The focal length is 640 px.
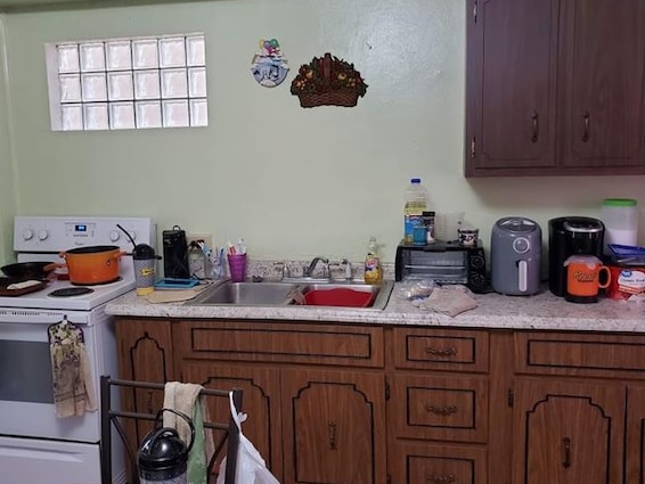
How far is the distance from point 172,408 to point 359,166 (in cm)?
159

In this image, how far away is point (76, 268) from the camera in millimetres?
2737

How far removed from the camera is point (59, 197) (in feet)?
10.3

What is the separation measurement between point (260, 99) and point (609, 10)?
1437mm

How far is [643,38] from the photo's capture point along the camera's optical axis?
91.0 inches

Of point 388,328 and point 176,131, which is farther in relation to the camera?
point 176,131

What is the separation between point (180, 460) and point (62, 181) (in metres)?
2.34

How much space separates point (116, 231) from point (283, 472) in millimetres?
1344

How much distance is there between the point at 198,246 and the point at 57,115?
976 millimetres

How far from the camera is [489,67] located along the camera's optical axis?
243 centimetres

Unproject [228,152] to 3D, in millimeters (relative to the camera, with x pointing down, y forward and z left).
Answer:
(-416, 2943, 434)

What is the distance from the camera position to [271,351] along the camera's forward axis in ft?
7.92

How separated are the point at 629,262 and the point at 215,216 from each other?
175 centimetres

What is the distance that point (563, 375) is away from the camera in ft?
7.24

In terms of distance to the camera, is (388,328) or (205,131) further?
(205,131)

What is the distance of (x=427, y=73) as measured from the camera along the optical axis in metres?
2.72

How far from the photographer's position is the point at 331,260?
2.91 meters

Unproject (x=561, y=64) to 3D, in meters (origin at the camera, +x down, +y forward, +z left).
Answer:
(-0.66, 2.38, -0.88)

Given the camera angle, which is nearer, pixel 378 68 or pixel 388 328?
pixel 388 328

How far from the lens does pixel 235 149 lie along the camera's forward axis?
9.63 feet

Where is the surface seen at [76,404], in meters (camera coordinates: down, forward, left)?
(0.64, 2.49, 0.96)
